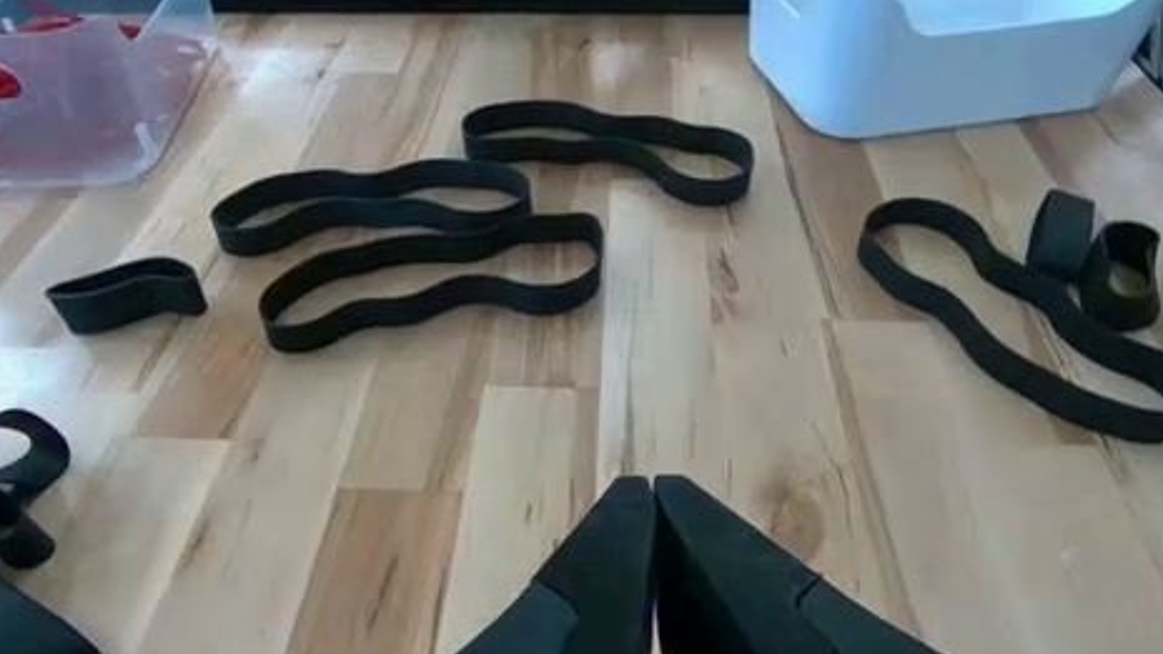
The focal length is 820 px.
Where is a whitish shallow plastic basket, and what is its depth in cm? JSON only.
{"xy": [921, 46], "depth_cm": 37.1}
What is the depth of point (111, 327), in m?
0.33
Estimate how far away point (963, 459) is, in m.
0.28
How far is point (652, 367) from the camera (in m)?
0.31
